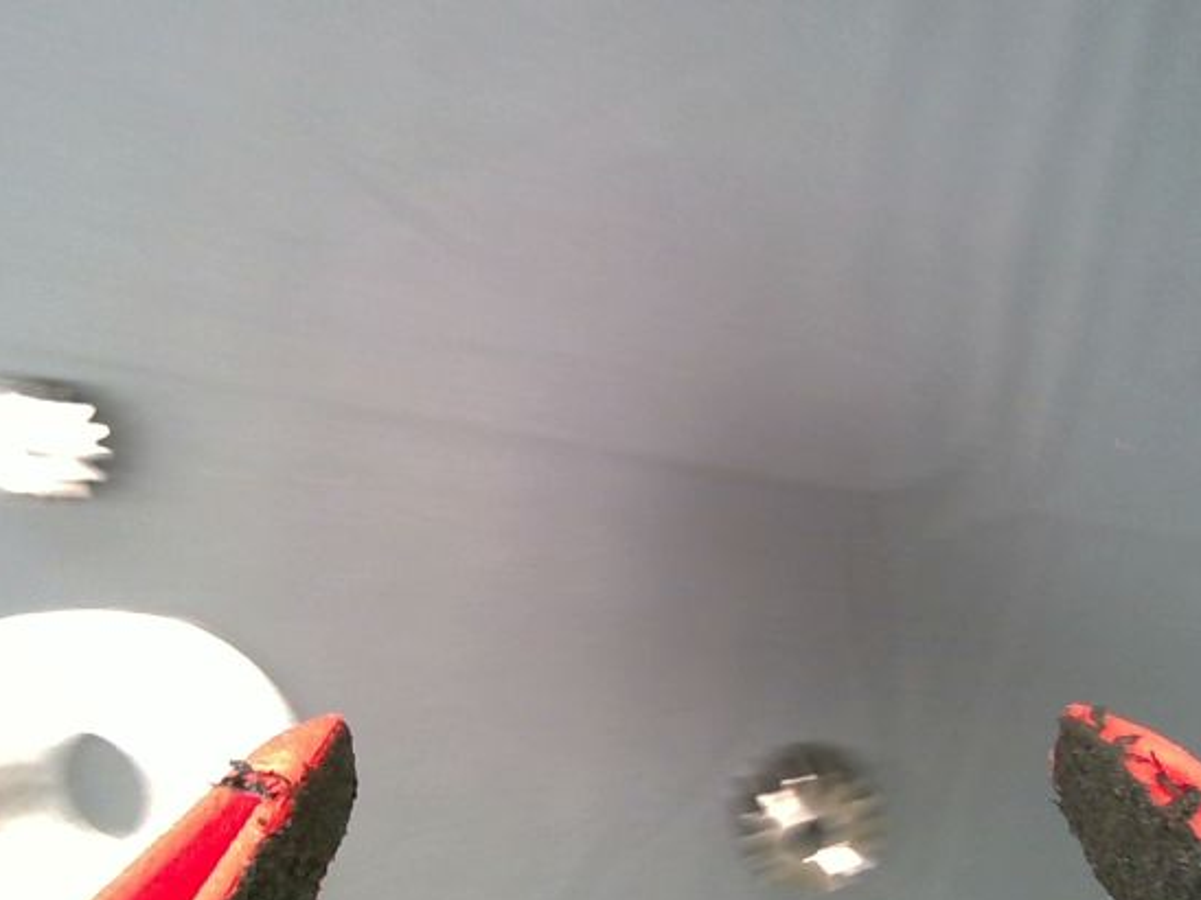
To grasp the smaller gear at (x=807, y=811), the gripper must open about six centimetres.
